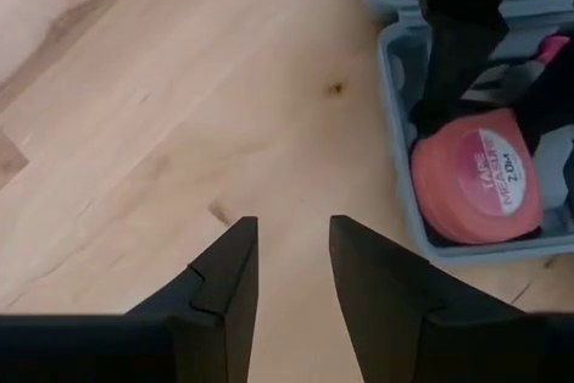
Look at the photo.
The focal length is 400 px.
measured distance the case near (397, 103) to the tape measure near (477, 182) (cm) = 5.6
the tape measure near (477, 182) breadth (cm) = 5.7
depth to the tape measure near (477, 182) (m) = 0.183
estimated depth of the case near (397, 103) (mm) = 209
